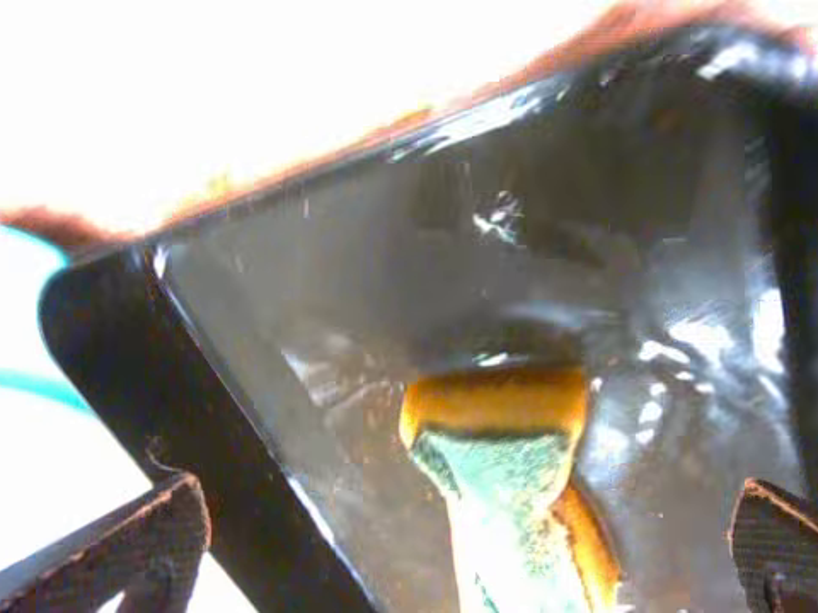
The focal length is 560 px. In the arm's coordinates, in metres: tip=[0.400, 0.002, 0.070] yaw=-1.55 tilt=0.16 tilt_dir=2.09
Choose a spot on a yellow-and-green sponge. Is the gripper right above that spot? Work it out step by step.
Yellow-and-green sponge: at (506, 445)
Going straight down, the gripper lands at: (503, 306)
Gap right in the image ≈ 0.004 m
Gap up in the image ≈ -0.028 m
Image right, in the arm's axes = (cos(yaw), sin(yaw)) = (cos(-1.55), sin(-1.55)) = (0.021, -1.000)
Image up, in the arm's axes = (-sin(yaw), cos(yaw)) = (1.000, 0.021)
Move = gap right × image right + gap up × image up = 0.004 × (0.021, -1.000) + (-0.028) × (1.000, 0.021) = (-0.028, -0.005) m
Goal = tip + move = (0.400, 0.002) + (-0.028, -0.005) = (0.372, -0.003) m
Length of the move = √((-0.028)² + (-0.005)²) = 0.028 m
Lined up (within 0.02 m)? 0.028 ≥ 0.02, so no
